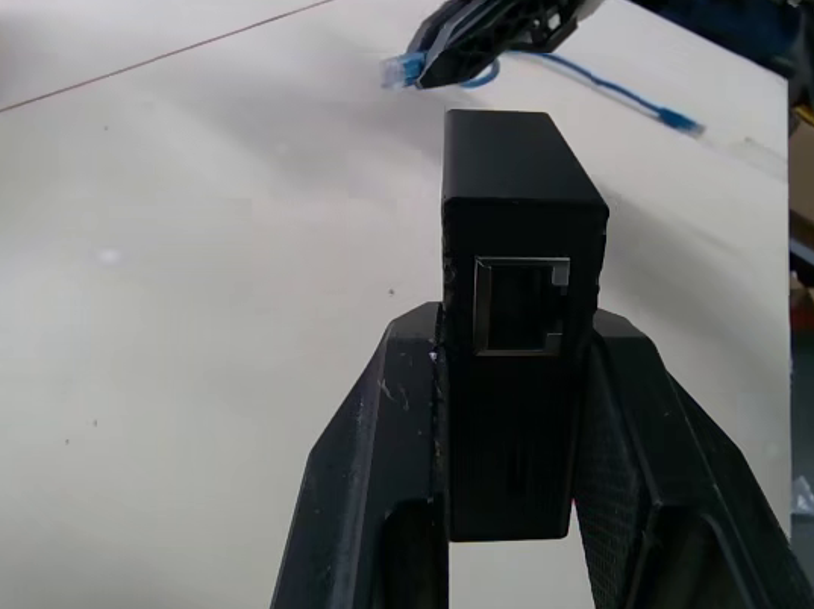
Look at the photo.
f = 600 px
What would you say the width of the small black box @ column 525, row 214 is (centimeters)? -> 1.9
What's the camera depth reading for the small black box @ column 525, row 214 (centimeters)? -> 7.3
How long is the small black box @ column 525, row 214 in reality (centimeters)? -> 7.0
